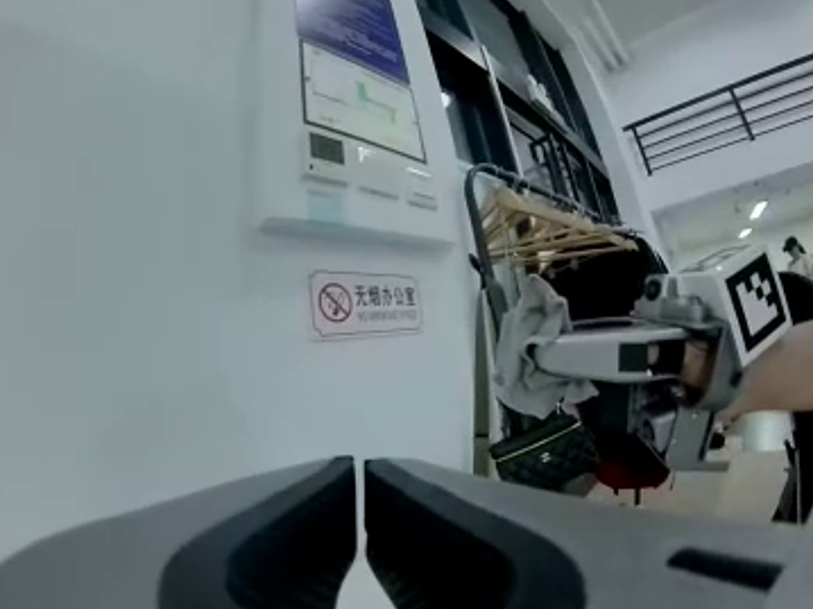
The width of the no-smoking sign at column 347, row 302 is 11.1 centimetres.
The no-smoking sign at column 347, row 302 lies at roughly 58.2 centimetres from the camera.
